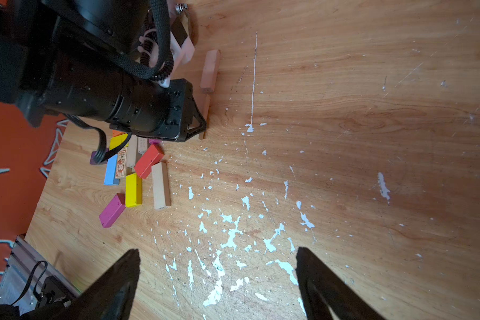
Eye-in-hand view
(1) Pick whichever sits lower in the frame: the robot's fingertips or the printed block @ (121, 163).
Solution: the robot's fingertips
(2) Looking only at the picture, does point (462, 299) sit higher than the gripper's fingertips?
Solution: no
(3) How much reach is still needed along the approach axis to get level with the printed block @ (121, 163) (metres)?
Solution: 0.267 m
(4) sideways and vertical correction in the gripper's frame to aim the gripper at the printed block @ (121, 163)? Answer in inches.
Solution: left: 8.2 in, then down: 3.7 in
